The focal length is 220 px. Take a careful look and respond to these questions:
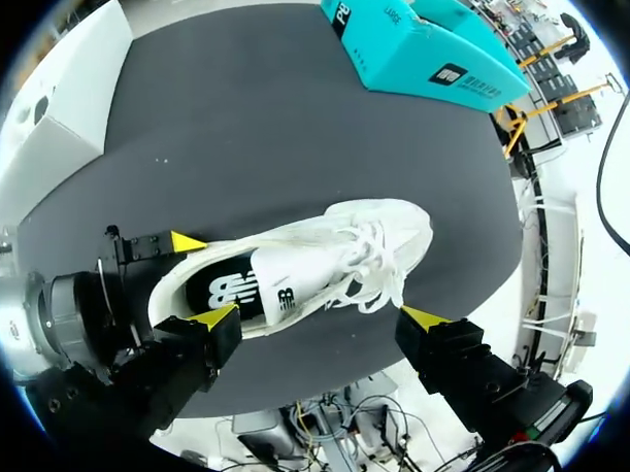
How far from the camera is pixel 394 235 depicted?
0.20 m

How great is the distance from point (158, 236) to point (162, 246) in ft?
0.04

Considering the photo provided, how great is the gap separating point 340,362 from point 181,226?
0.26 meters

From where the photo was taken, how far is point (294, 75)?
25.2 centimetres

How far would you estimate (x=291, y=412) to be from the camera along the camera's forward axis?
0.79 meters

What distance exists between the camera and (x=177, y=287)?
5.42 inches

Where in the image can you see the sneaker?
[319, 262]

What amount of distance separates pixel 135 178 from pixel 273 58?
26.1 cm

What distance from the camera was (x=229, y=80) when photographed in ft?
0.76

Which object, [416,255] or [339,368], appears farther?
[339,368]

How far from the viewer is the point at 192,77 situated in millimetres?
219

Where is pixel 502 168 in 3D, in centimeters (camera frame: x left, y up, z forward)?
(-44.4, 15.9, 35.6)

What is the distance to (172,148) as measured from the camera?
0.21 meters

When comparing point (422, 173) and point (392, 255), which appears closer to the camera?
point (392, 255)

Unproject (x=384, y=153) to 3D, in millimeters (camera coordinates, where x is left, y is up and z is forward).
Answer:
(-95, 114, 275)

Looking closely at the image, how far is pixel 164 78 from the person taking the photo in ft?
0.68

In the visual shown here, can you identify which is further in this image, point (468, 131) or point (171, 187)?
point (468, 131)

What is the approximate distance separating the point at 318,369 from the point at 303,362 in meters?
0.02
